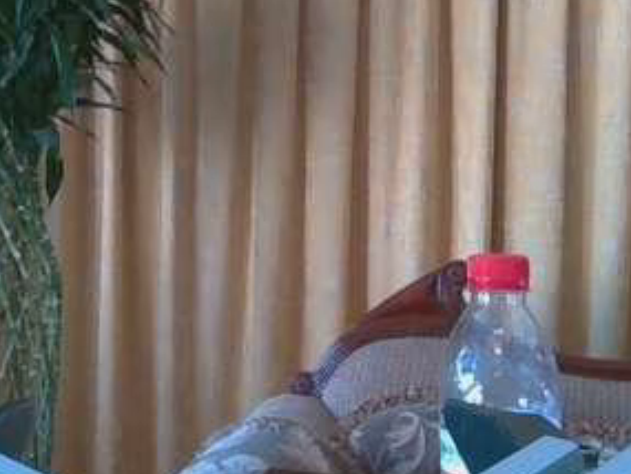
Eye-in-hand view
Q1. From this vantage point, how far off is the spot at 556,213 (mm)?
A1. 2334

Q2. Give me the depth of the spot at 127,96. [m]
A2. 2.558

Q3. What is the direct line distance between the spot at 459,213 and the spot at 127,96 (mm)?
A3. 1019

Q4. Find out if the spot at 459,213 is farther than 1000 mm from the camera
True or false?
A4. True

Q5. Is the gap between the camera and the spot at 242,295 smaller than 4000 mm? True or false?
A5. True

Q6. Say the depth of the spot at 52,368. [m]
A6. 1.949

